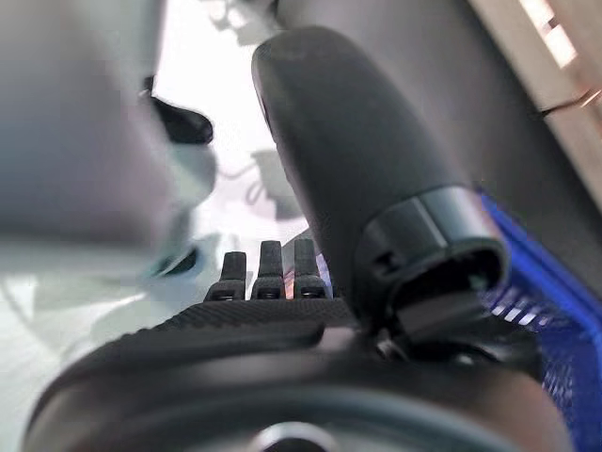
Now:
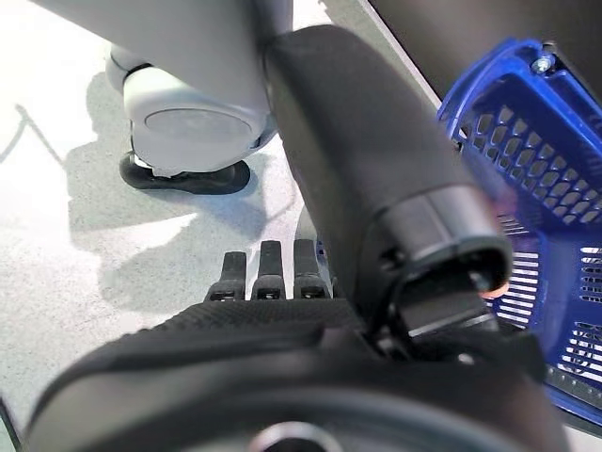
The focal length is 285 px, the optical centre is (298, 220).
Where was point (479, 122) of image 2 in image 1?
hidden
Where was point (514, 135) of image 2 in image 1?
hidden
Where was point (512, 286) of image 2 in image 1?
hidden
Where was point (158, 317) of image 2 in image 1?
hidden
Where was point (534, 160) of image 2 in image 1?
hidden
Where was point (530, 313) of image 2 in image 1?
hidden
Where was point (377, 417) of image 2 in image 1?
on the gripper
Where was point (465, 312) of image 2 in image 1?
on the gripper
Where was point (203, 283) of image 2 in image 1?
hidden
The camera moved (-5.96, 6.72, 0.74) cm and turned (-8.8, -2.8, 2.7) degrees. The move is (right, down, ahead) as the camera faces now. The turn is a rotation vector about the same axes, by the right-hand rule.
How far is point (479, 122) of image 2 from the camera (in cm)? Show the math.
Same point in image 1: hidden, so can't triangulate
Estimated depth ≈ 36.2 cm
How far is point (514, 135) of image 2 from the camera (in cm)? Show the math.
Same point in image 1: hidden, so can't triangulate
Estimated depth ≈ 36.0 cm
